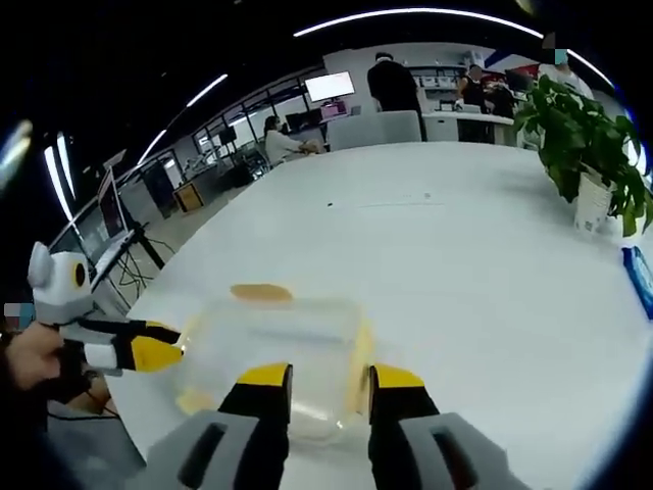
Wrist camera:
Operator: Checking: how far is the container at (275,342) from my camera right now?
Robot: 0.209 m
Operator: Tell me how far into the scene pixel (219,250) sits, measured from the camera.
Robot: 0.456 m
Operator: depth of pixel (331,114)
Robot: 2.138 m
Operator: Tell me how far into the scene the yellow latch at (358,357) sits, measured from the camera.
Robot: 0.176 m
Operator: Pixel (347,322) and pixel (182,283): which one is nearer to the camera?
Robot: Pixel (347,322)
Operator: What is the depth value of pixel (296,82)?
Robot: 3.184 m
